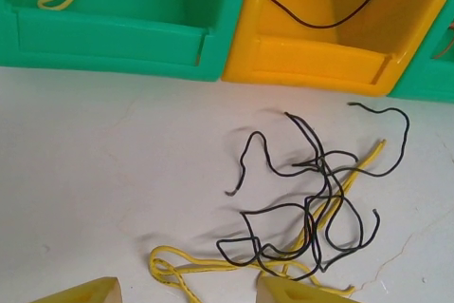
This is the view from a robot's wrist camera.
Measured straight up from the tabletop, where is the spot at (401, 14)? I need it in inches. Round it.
2 in
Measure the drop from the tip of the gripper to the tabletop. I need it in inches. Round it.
5 in
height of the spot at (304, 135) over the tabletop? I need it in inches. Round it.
0 in
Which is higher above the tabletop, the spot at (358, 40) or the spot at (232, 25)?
the spot at (232, 25)
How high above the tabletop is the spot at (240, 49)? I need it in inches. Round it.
2 in
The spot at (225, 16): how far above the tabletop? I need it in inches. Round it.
2 in
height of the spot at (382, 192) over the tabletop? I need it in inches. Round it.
0 in
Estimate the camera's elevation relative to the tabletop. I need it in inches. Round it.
8 in
